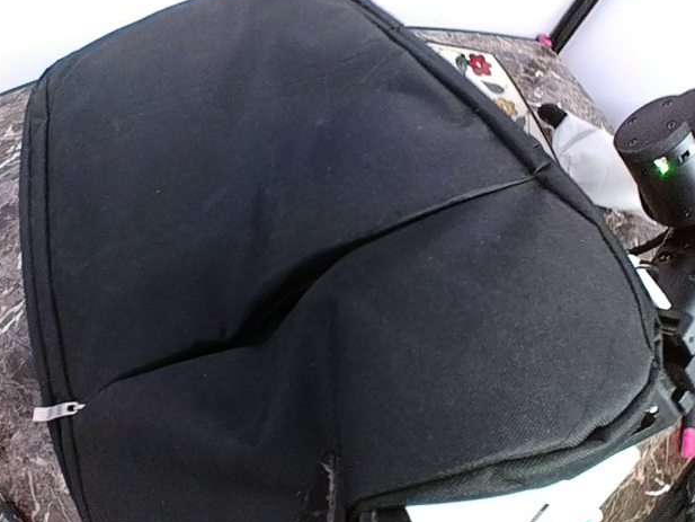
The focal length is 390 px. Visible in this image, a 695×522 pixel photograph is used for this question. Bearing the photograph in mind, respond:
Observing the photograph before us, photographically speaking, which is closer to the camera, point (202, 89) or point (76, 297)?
point (76, 297)

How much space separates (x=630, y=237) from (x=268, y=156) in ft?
1.536

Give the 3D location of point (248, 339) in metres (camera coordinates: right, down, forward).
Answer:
(-0.063, 0.050, 0.237)

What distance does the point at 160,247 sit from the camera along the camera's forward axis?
0.259 meters

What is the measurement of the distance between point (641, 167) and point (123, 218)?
1.147ft

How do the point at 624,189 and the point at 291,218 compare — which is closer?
the point at 291,218

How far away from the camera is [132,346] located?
0.761ft

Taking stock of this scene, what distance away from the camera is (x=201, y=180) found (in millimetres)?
275

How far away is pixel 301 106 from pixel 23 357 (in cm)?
30.1

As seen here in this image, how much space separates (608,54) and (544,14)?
0.483 feet

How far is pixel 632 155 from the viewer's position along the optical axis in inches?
6.73

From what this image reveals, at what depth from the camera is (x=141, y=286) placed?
248mm

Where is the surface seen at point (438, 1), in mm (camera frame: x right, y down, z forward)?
(138, -388, 480)

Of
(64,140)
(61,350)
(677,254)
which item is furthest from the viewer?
(64,140)

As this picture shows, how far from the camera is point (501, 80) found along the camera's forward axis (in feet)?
1.524

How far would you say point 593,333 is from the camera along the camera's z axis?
0.127 meters

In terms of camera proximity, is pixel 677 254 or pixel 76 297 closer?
pixel 677 254

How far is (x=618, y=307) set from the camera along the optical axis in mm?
133

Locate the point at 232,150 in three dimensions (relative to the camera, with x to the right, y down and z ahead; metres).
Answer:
(-0.089, -0.085, 0.282)

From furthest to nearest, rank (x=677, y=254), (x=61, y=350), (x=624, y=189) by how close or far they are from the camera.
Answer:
(x=624, y=189) → (x=61, y=350) → (x=677, y=254)

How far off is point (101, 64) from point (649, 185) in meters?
0.465

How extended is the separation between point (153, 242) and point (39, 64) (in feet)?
1.084

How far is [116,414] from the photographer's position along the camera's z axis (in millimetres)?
200
